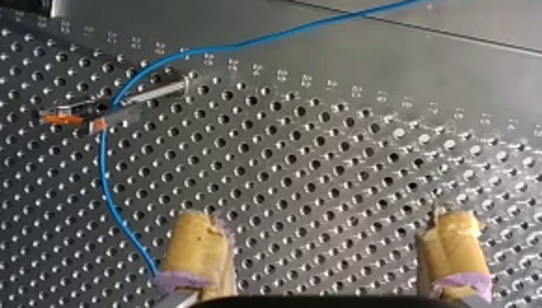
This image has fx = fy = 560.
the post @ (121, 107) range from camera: 335 millimetres
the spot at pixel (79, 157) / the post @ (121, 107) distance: 181 millimetres
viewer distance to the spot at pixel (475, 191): 428 millimetres
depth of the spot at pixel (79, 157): 496 millimetres
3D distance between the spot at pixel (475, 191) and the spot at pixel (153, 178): 264 millimetres
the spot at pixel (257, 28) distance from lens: 433 millimetres
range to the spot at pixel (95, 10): 457 millimetres
